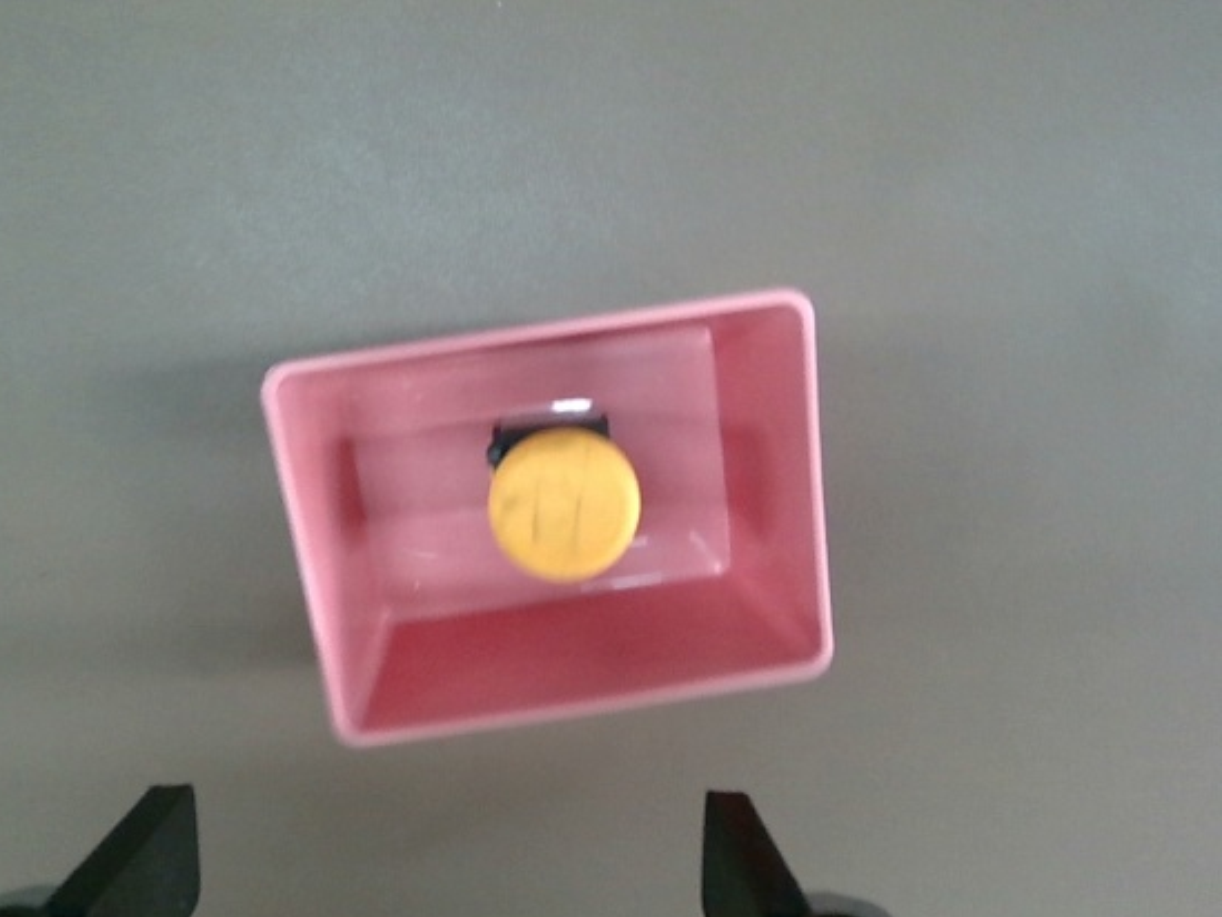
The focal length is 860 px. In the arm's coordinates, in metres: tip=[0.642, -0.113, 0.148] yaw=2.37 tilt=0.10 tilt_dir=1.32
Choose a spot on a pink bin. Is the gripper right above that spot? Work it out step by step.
Pink bin: pixel (437, 639)
Where the gripper would land: (461, 587)
Error right in the image ≈ -0.009 m
Error up in the image ≈ -0.013 m
Image right, in the arm's axes = (cos(yaw), sin(yaw)) = (cos(2.37), sin(2.37)) = (-0.717, 0.697)
Image up, in the arm's axes = (-sin(yaw), cos(yaw)) = (-0.697, -0.717)
Move = error right · image right + error up · image up = -0.009 · (-0.717, 0.697) + (-0.013) · (-0.697, -0.717) = (0.016, 0.003) m
Goal = tip + move = (0.642, -0.113) + (0.016, 0.003) = (0.658, -0.110) m
Length of the move = √(0.016² + 0.003²) = 0.016 m
Lined up (within 0.02 m)? 0.016 < 0.02, so yes
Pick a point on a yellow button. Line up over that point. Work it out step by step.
Yellow button: pixel (566, 506)
Where the gripper would land: (461, 587)
Error right in the image ≈ 0.028 m
Error up in the image ≈ 0.046 m
Image right, in the arm's axes = (cos(yaw), sin(yaw)) = (cos(2.37), sin(2.37)) = (-0.717, 0.697)
Image up, in the arm's axes = (-sin(yaw), cos(yaw)) = (-0.697, -0.717)
Move = error right · image right + error up · image up = 0.028 · (-0.717, 0.697) + 0.046 · (-0.697, -0.717) = (-0.052, -0.013) m
Goal = tip + move = (0.642, -0.113) + (-0.052, -0.013) = (0.590, -0.126) m
Length of the move = √((-0.052)² + (-0.013)²) = 0.054 m
Lined up before the move (within 0.02 m)? 0.054 ≥ 0.02, so no
